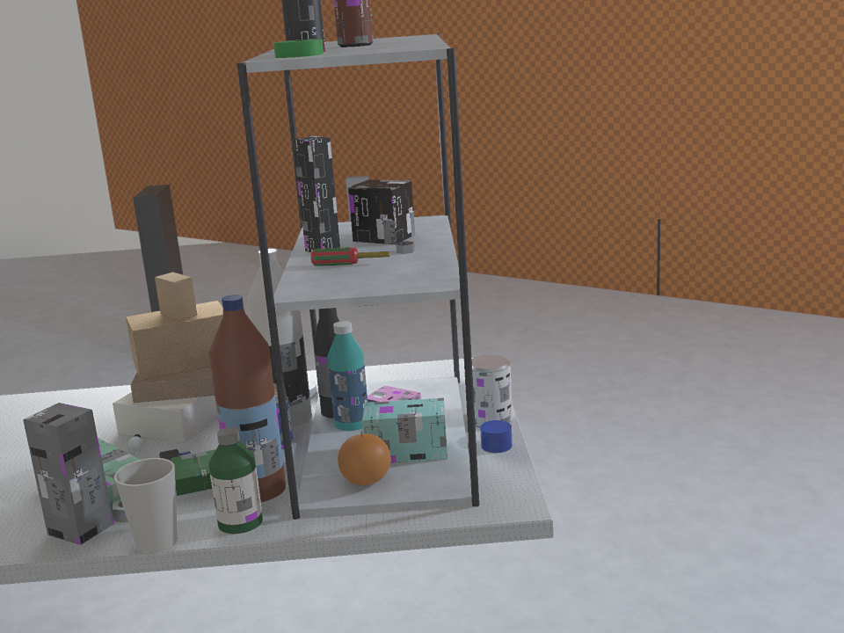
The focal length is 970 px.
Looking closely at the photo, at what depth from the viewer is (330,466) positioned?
1530mm

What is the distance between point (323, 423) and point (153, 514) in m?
0.425

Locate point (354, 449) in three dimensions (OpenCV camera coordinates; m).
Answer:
(-0.099, 0.197, 1.431)

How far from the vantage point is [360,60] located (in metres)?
1.209

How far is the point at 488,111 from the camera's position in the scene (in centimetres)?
463.4

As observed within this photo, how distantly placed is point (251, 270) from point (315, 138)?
12.725 ft

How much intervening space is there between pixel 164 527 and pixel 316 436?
361mm

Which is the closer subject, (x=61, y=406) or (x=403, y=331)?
(x=61, y=406)

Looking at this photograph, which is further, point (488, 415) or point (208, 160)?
point (208, 160)

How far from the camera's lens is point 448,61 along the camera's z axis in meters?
1.208

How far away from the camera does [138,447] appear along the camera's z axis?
1.655 m

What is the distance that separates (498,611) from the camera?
88.62 inches

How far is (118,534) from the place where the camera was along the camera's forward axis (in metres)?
1.395

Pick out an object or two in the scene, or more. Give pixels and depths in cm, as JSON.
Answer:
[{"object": "box", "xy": [316, 192], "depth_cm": 150.4}]

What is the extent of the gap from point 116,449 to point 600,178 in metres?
3.230

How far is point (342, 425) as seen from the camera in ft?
5.416

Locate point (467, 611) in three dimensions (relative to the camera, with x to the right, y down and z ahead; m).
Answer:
(0.106, 0.688, 2.259)

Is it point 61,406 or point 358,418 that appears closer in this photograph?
point 61,406
